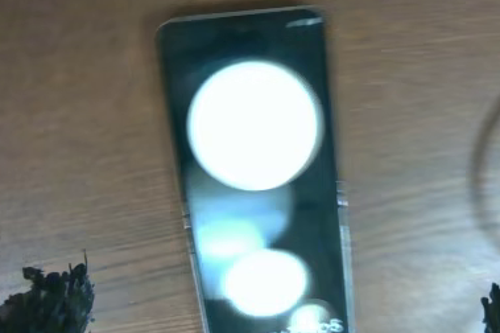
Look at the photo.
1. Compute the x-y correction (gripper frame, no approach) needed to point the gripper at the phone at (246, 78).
left: 0.021 m / up: 0.021 m
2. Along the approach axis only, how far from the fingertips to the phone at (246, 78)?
0.104 m
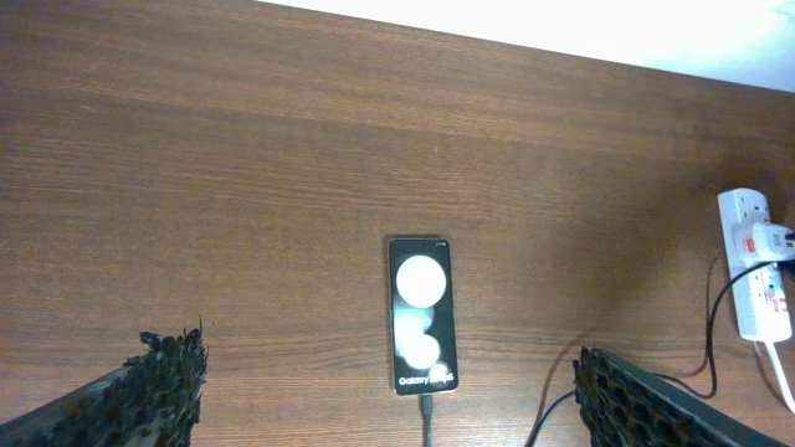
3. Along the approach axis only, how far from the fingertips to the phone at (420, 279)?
0.305 m
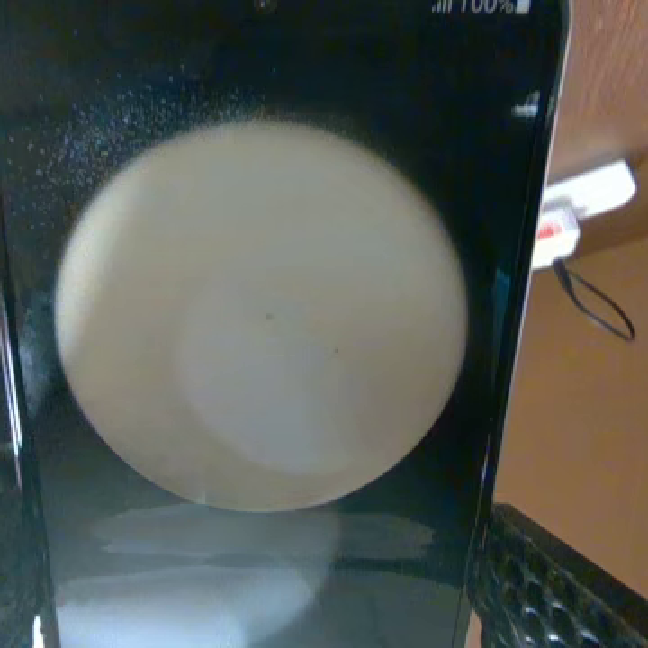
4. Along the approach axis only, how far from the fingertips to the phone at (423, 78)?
0.006 m
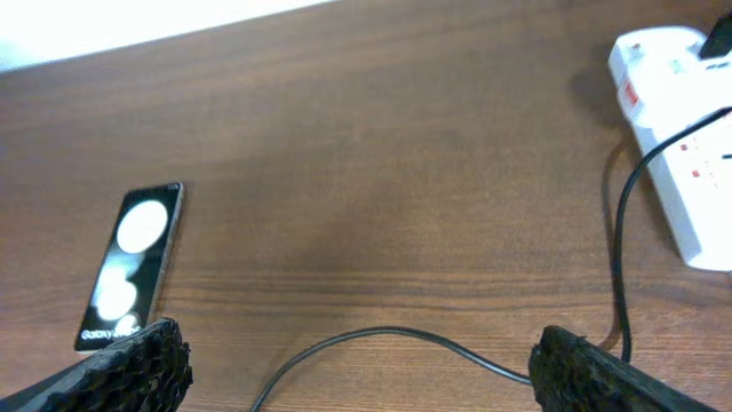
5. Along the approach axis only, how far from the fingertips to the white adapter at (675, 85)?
0.191 m
